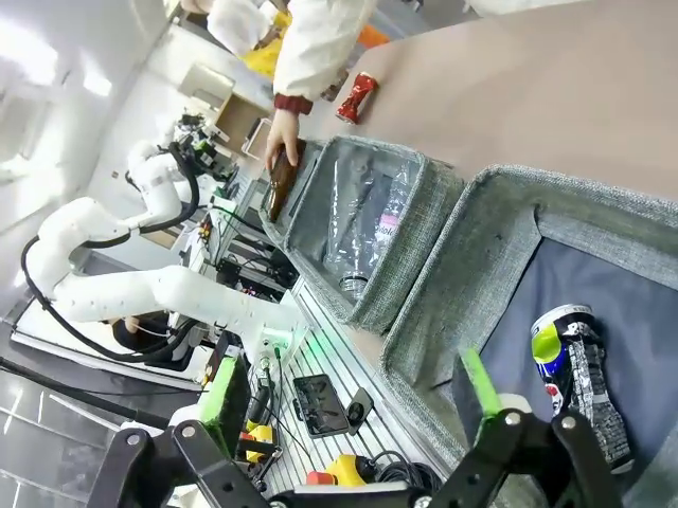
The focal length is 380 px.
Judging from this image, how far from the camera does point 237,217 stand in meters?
2.328

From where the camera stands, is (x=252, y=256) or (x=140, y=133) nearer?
(x=252, y=256)

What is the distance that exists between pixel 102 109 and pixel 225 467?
4867 millimetres

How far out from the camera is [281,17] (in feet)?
7.387

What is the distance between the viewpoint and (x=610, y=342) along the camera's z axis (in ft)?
0.796

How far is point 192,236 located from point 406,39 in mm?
2633

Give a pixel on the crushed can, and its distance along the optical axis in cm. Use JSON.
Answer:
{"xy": [357, 97], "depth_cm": 82.9}

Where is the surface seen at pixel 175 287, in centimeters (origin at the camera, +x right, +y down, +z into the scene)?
(-38.9, 6.1, 85.4)

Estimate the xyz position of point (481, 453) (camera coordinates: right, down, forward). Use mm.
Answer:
(35, 47, 83)

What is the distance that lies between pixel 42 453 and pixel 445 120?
3732 mm

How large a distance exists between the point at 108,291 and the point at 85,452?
3.041m

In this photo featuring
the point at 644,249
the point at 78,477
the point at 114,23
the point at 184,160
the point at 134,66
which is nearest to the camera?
the point at 644,249

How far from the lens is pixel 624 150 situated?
0.285m

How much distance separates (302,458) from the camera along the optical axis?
76.1cm

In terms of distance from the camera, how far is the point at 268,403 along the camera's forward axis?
3.166 feet

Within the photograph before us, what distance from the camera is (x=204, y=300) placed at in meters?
0.915

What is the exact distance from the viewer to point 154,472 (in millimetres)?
84

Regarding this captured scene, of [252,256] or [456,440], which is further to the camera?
[252,256]
